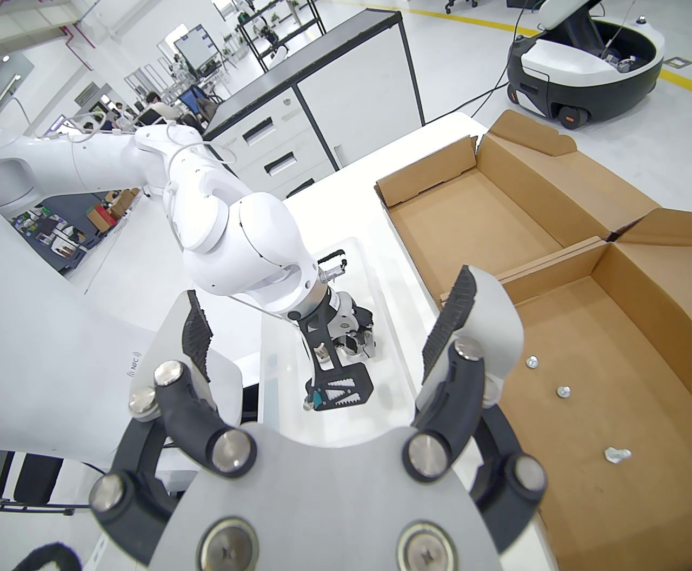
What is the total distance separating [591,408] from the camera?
25.8 cm

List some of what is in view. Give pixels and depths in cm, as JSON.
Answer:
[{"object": "brown cardboard box", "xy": [541, 178], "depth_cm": 38.1}]

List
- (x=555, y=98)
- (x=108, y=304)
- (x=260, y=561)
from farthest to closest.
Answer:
1. (x=108, y=304)
2. (x=555, y=98)
3. (x=260, y=561)

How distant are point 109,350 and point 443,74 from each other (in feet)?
10.07

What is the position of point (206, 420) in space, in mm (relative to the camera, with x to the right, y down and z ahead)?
(-31, 36, 63)

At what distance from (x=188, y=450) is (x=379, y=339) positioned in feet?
1.25

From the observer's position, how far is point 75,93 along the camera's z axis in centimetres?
433.9

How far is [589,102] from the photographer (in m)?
1.16

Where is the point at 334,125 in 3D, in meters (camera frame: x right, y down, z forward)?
(0.006, -0.557, 0.946)

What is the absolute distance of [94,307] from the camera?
385 mm

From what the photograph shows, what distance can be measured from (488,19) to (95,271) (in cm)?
564.0

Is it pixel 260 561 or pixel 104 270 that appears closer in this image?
pixel 260 561

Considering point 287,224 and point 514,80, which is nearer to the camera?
point 287,224

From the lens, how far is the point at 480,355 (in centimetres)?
7.3

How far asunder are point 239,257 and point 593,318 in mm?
425

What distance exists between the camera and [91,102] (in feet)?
14.75

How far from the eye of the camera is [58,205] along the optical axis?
324.3cm

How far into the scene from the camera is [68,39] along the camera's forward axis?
404.5cm
